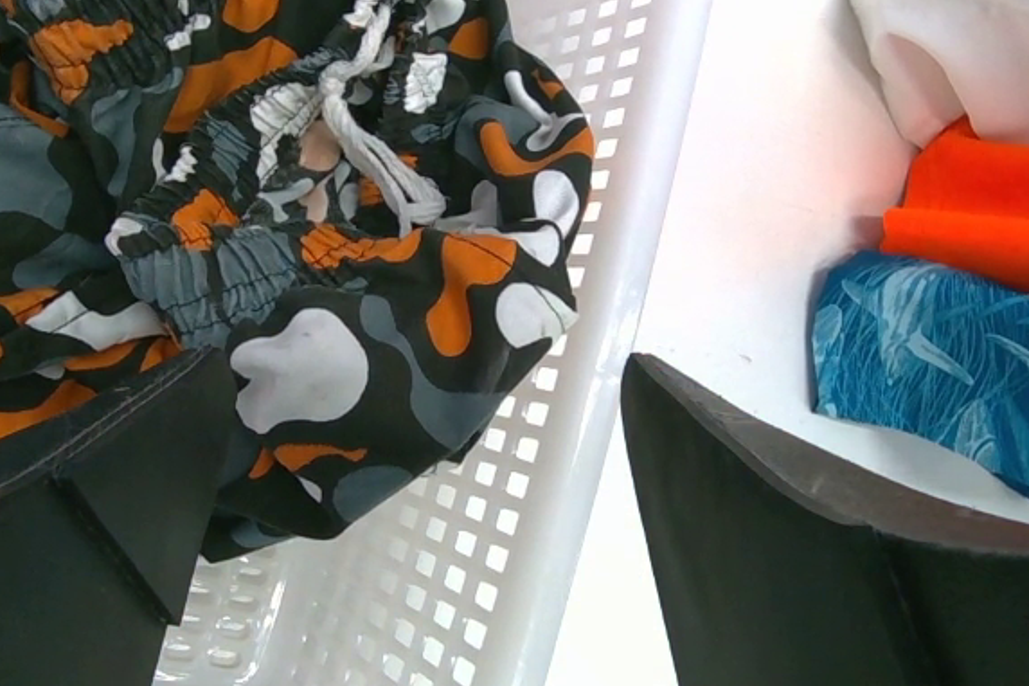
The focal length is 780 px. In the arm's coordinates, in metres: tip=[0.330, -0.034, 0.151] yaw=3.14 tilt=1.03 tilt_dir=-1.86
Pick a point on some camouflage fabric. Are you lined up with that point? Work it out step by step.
Camouflage fabric: pixel (216, 143)
Spot straight below the gripper: (368, 361)
Error right in the image ≈ -0.028 m
Error up in the image ≈ 0.060 m
Image right, in the arm's axes = (cos(yaw), sin(yaw)) = (cos(3.14), sin(3.14)) = (-1.000, 0.002)
Image up, in the arm's axes = (-sin(yaw), cos(yaw)) = (-0.002, -1.000)
Move = error right × image right + error up × image up = -0.028 × (-1.000, 0.002) + 0.060 × (-0.002, -1.000) = (0.028, -0.060) m
New position = tip + move = (0.330, -0.034) + (0.028, -0.060) = (0.358, -0.094) m
Length of the move = √(0.028² + (-0.060)²) = 0.066 m
Lined up (within 0.02 m)? 0.066 ≥ 0.02, so no
